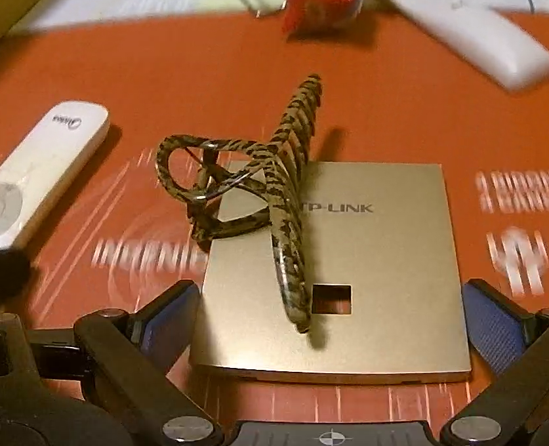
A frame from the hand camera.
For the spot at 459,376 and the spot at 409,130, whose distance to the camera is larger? the spot at 409,130
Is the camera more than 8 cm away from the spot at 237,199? yes
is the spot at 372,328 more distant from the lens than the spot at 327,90 no
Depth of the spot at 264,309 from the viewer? approx. 14.3 cm
